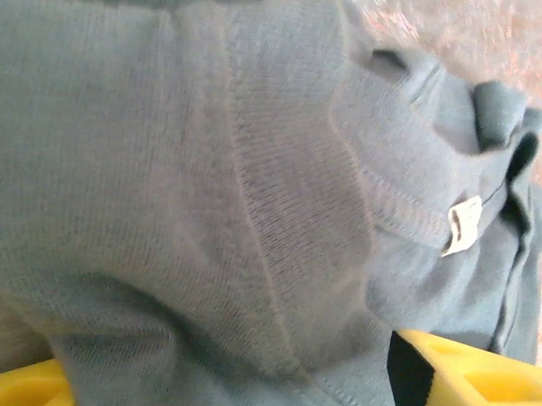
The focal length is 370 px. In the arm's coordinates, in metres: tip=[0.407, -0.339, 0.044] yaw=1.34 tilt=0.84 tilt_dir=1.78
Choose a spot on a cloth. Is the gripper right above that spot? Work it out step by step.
Cloth: pixel (213, 192)
Spot straight below the gripper: (204, 322)
Error right in the picture ≈ -0.015 m, after correcting for the viewing angle (in raw pixels, the point is right of the landing spot)
Error up in the picture ≈ 0.041 m
Picture right, in the arm's axes = (cos(yaw), sin(yaw)) = (cos(1.34), sin(1.34)) = (0.229, 0.973)
Picture up, in the arm's axes = (-sin(yaw), cos(yaw)) = (-0.973, 0.229)
Move = error right * picture right + error up * picture up = -0.015 * (0.229, 0.973) + 0.041 * (-0.973, 0.229) = (-0.043, -0.005) m
New position = tip + move = (0.407, -0.339) + (-0.043, -0.005) = (0.364, -0.344) m
Length of the move = sqrt((-0.043)^2 + (-0.005)^2) = 0.043 m
Lined up (within 0.02 m)? 0.043 >= 0.02, so no
